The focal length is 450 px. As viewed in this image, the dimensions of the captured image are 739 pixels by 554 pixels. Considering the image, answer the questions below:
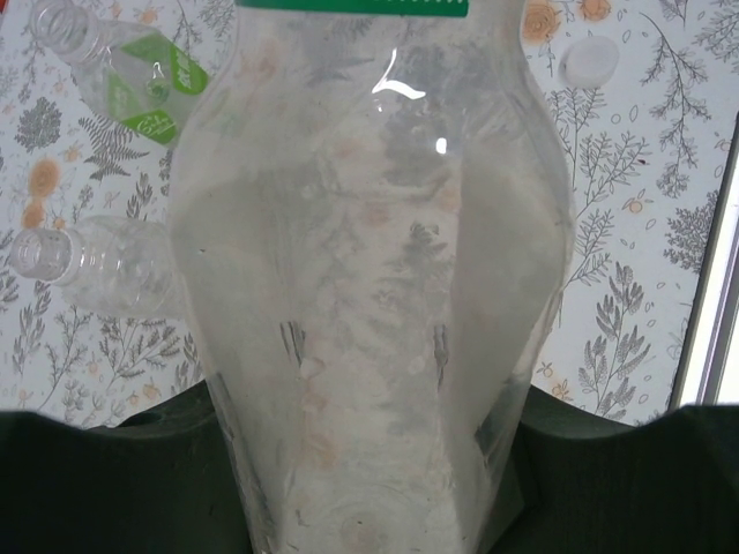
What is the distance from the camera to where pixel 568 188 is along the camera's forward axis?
321mm

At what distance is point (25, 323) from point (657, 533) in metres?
0.54

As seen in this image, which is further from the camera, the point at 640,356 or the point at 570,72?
the point at 570,72

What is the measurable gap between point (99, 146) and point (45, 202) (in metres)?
0.08

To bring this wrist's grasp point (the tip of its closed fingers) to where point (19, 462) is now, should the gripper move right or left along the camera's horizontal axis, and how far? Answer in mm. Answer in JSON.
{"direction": "left", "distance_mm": 28}

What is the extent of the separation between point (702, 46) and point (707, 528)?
14.55 inches

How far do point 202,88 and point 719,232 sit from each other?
0.36 m

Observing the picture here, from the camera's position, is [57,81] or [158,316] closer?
[158,316]

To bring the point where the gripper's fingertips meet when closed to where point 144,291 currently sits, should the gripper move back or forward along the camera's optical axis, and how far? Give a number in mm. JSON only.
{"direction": "forward", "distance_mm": 127}

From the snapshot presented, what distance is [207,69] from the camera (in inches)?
16.16

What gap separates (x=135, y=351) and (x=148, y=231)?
16.1 centimetres

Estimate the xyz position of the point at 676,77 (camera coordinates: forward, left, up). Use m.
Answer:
(0.297, -0.206, 0.133)

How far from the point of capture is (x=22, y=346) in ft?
1.44

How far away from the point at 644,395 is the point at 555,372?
0.05 m

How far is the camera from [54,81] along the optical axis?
46.7 centimetres

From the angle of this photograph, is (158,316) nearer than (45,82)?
Yes

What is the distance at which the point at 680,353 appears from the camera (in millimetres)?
280

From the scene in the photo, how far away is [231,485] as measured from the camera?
0.07 meters

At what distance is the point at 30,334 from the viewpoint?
43.8 cm

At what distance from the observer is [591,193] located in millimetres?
305

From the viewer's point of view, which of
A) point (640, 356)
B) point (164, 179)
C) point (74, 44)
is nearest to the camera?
point (74, 44)

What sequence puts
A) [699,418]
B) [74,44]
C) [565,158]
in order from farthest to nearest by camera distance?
1. [565,158]
2. [74,44]
3. [699,418]

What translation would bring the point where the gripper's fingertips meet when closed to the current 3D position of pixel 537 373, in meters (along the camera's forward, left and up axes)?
(0.153, -0.114, -0.045)

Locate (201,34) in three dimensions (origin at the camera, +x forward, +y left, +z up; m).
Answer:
(0.417, 0.152, 0.227)

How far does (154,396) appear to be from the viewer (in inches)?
15.32

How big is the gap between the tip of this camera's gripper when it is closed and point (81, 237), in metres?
0.19

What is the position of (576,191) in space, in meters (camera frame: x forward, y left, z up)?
(0.307, -0.144, 0.059)
